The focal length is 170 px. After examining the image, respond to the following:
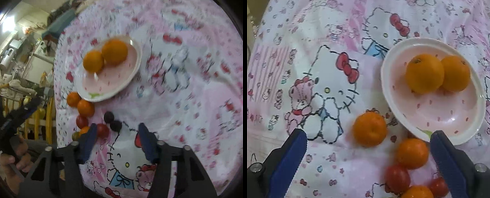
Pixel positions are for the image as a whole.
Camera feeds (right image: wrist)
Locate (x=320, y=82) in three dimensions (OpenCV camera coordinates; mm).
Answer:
(-64, -21, 228)

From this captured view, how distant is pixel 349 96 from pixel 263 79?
154mm

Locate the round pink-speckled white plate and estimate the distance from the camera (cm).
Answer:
(474,124), 25.0 cm

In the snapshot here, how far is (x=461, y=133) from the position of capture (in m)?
0.242

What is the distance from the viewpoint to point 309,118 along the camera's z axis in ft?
0.702

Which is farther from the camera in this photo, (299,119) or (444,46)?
(444,46)

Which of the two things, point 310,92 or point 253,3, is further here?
point 253,3

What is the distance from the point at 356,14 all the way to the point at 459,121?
10.52 inches

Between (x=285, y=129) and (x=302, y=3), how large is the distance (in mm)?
250

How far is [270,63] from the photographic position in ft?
0.862

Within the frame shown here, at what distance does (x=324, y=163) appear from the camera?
0.652ft

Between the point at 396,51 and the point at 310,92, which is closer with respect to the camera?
the point at 310,92

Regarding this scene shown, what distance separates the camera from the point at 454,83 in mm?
258

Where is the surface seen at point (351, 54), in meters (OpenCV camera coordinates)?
(-0.026, -0.069, 0.262)

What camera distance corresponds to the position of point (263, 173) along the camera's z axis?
66mm

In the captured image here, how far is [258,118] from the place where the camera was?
8.96 inches

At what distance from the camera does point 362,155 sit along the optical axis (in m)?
0.221

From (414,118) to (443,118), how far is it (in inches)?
2.26
